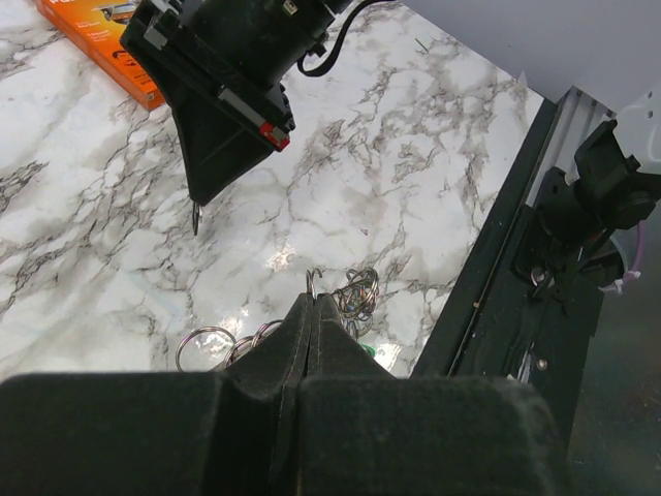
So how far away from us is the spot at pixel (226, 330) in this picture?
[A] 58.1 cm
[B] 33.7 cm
B
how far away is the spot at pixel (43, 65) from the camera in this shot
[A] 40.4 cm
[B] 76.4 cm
A
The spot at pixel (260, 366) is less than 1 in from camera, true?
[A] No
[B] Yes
A
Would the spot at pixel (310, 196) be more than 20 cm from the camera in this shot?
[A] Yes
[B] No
A
